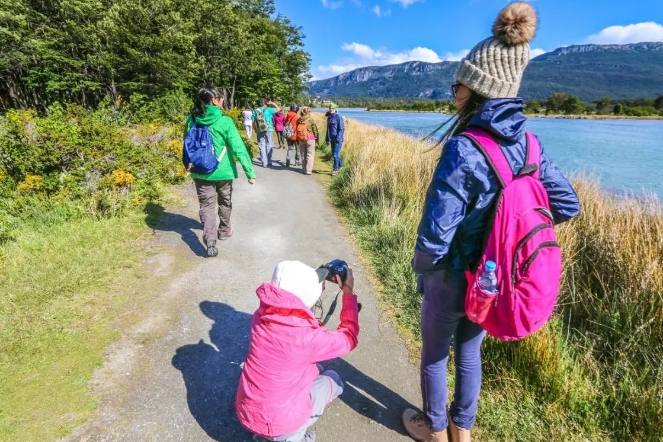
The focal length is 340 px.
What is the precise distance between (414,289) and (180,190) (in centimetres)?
528

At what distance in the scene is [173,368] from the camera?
251 cm

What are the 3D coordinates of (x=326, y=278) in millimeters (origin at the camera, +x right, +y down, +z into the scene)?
(-31, 347, 2010)

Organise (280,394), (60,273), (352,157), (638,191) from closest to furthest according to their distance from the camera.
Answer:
(280,394) < (60,273) < (638,191) < (352,157)

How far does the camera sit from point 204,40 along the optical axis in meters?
21.1

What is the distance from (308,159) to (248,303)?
625 centimetres

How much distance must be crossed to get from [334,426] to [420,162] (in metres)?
5.42

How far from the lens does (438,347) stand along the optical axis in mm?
1694

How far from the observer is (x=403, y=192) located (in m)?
5.85

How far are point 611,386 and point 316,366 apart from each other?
1.93 m

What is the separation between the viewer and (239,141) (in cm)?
407

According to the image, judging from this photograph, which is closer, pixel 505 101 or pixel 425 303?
pixel 505 101

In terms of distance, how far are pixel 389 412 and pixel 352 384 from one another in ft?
1.11

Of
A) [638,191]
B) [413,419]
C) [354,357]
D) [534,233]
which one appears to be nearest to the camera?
[534,233]

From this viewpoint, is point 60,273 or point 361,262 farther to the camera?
point 361,262

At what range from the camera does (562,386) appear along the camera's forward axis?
2132 mm

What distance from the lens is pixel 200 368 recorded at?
2.53m

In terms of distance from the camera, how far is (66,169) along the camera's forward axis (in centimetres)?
508

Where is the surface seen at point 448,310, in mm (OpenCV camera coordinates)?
(542, 417, 1543)

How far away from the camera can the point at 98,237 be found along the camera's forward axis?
418 cm

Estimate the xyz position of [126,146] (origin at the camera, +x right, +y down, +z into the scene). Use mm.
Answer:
(-3516, -1285, 5841)

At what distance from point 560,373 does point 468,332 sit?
113 cm

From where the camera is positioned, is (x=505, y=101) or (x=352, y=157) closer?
(x=505, y=101)
